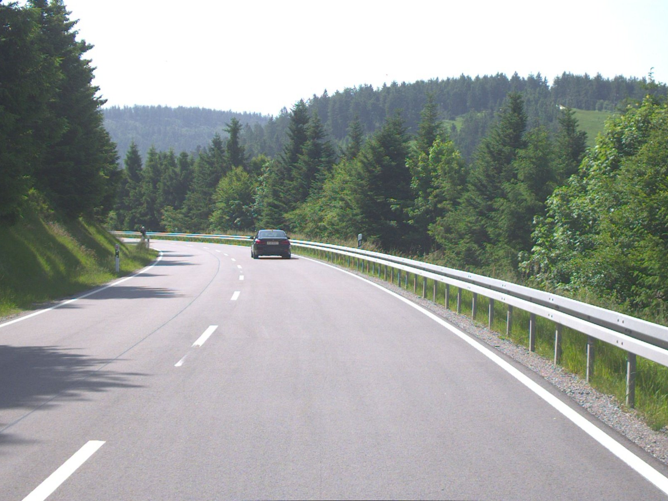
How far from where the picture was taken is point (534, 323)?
20.5m

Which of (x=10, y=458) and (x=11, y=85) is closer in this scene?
(x=10, y=458)

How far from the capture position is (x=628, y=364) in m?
14.8

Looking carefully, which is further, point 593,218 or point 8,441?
point 593,218

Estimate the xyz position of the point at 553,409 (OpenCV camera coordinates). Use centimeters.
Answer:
(188, 135, 1219)

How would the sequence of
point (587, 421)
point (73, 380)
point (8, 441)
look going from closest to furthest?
1. point (8, 441)
2. point (587, 421)
3. point (73, 380)

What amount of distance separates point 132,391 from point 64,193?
54.7 metres

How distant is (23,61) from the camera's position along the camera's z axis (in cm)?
3956

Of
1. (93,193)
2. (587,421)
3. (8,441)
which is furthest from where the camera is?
(93,193)

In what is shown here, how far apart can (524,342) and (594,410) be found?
7628 mm

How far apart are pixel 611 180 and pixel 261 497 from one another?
36.0 m

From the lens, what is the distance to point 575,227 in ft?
150

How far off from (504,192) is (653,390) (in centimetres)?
5383

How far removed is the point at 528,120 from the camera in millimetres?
66235

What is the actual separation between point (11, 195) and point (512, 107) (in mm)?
38954

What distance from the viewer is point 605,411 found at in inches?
488

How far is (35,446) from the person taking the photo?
1005cm

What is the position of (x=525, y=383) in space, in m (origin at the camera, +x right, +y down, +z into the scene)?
(1.91, 1.32, 14.24)

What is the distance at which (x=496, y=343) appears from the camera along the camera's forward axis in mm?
19202

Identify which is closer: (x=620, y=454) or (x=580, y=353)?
(x=620, y=454)

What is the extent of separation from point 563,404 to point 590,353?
3475 millimetres

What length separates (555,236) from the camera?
1764 inches

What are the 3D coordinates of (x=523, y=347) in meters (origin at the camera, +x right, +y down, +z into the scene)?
(2.55, 1.30, 19.22)
